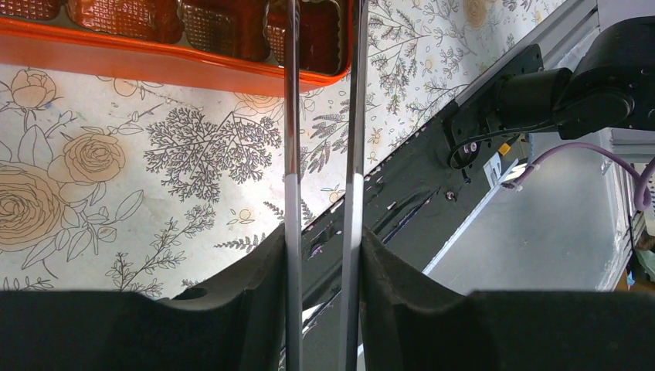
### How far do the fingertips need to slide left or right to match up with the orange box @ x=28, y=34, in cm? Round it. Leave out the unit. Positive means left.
10

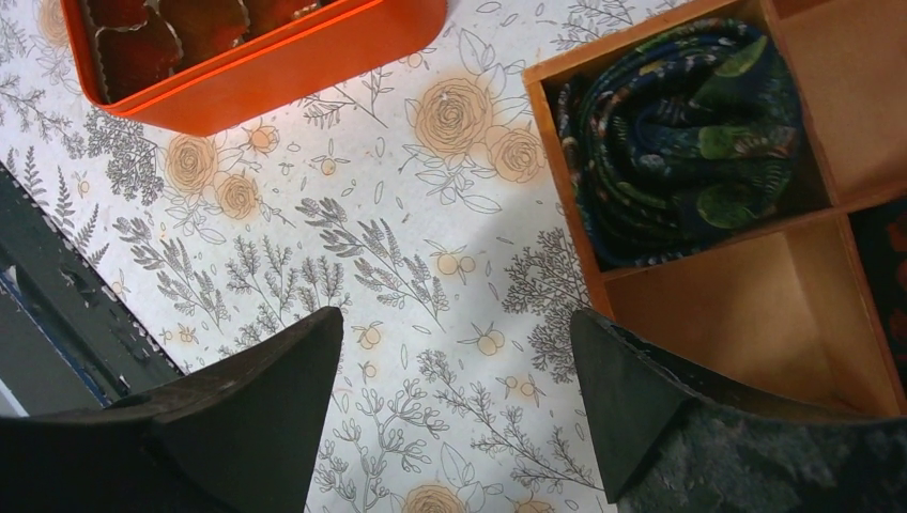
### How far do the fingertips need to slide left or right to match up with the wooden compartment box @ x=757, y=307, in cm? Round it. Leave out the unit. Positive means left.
-14

